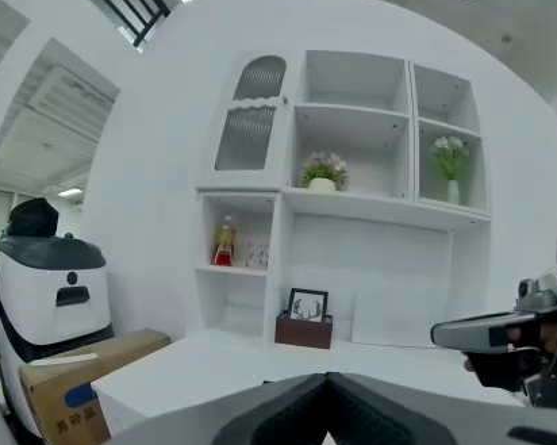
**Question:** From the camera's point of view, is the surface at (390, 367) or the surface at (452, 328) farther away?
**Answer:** The surface at (390, 367)

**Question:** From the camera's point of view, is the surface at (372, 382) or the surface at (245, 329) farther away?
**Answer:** The surface at (245, 329)

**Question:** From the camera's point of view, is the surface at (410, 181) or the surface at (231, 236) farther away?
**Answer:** The surface at (231, 236)

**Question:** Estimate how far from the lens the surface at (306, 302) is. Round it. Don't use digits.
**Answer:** Seventy-six centimetres

